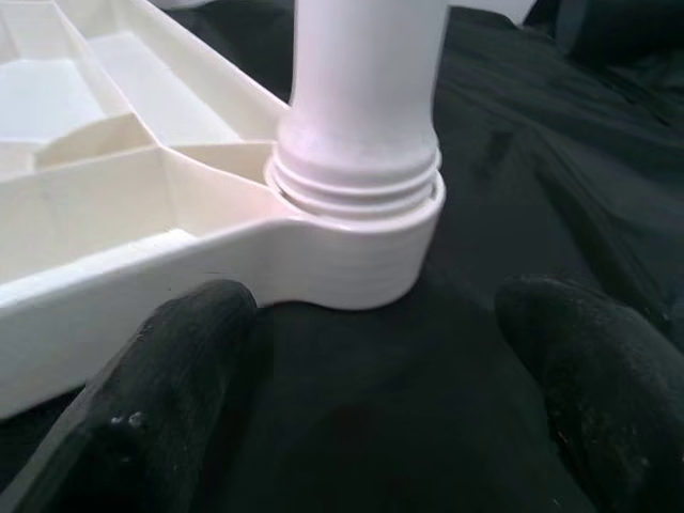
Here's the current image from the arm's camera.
Is pixel (x=43, y=208) farther from the camera than pixel (x=12, y=373)? (Y/N)
Y.
Give the 3D distance separating pixel (x=331, y=369) and the round socket at pixel (x=359, y=245). Report lengths in inches. Number only.
1.5
distance camera the round socket at pixel (x=359, y=245)
Report lengths in inches. Number only.
4.6
Can you tell how far pixel (x=580, y=258) is from the camera in inches? Number only.
6.9
Am I right that pixel (x=653, y=289) is closer to the camera than pixel (x=618, y=473), or not? (Y/N)
N.
